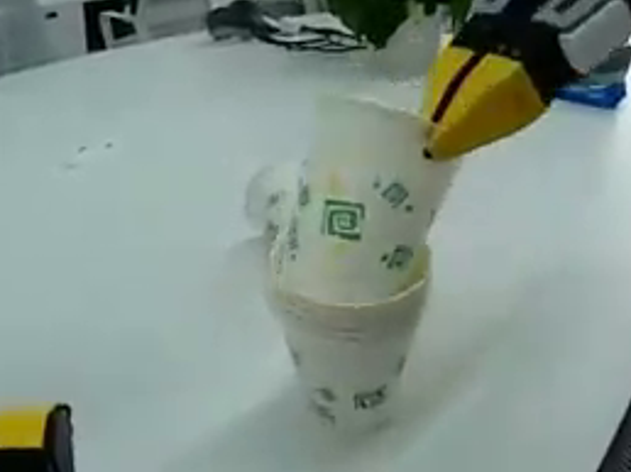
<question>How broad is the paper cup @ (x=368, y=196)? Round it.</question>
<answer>6 cm</answer>
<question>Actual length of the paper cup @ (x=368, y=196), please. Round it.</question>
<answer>8 cm</answer>
